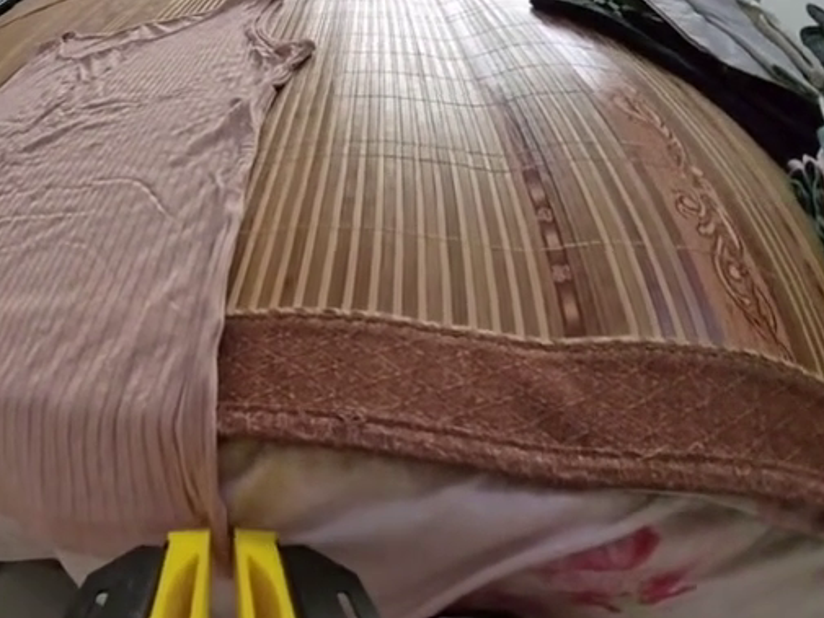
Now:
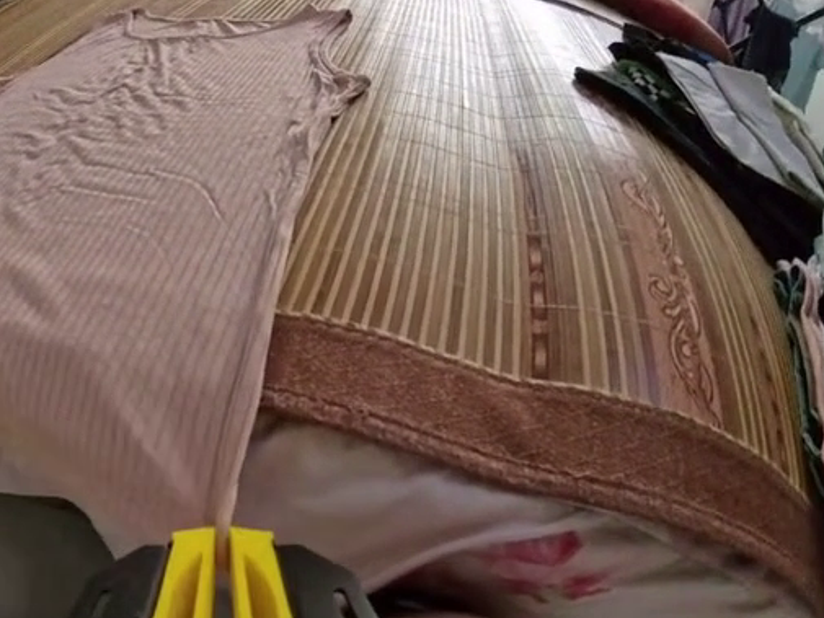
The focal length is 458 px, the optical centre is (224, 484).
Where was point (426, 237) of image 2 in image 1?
[405, 193]
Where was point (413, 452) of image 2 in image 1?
[432, 460]
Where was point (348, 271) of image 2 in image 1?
[318, 248]
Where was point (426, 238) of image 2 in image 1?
[405, 195]
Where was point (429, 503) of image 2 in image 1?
[464, 521]
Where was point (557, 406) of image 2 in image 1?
[604, 368]
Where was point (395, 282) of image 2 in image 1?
[377, 251]
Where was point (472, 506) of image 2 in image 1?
[520, 517]
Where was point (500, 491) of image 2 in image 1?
[552, 492]
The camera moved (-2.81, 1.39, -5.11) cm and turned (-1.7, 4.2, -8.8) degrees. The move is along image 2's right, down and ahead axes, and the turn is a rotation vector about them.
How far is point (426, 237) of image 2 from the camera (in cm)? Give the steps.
In image 1: (405, 193)
Lens distortion: too large to triangulate
Estimated depth ≈ 29.1 cm
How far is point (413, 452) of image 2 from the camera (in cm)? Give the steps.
In image 1: (432, 460)
Lens distortion: too large to triangulate
Estimated depth ≈ 23.2 cm
